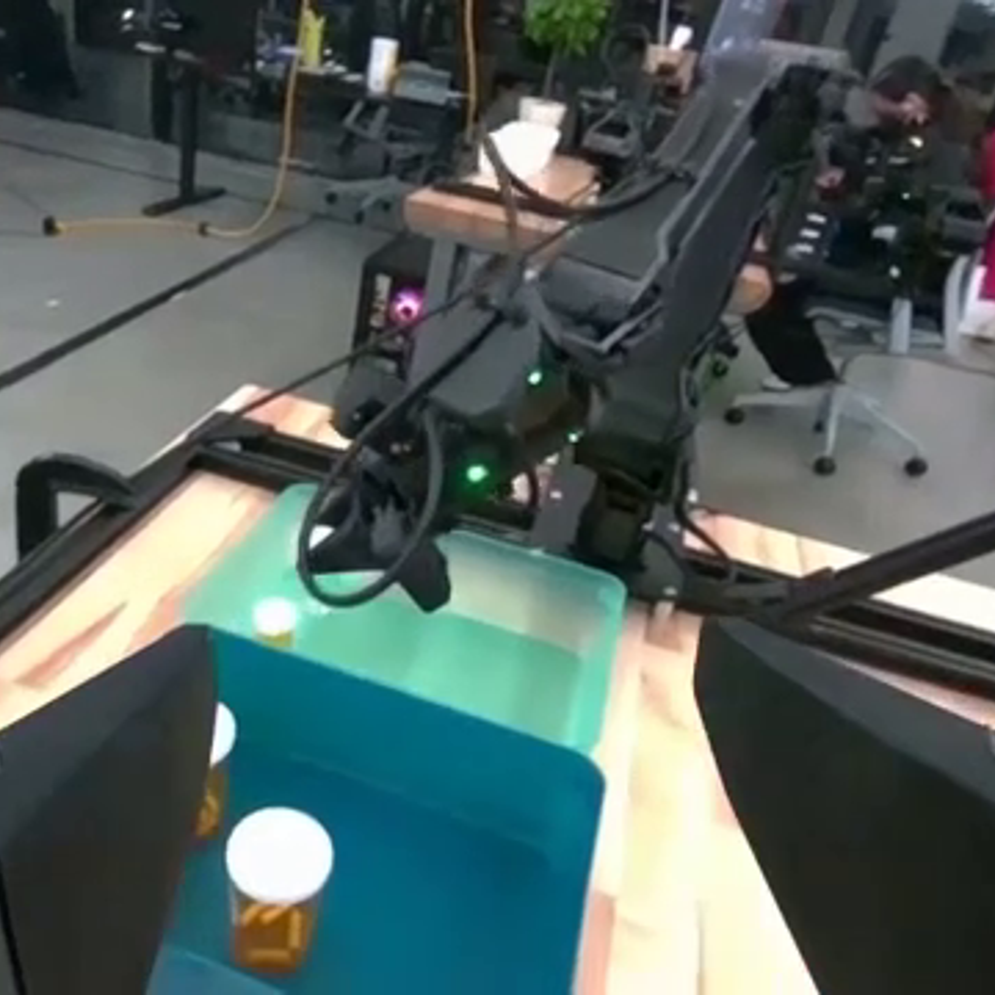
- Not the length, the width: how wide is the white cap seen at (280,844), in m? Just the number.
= 0.046
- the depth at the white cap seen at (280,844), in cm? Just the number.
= 40.0
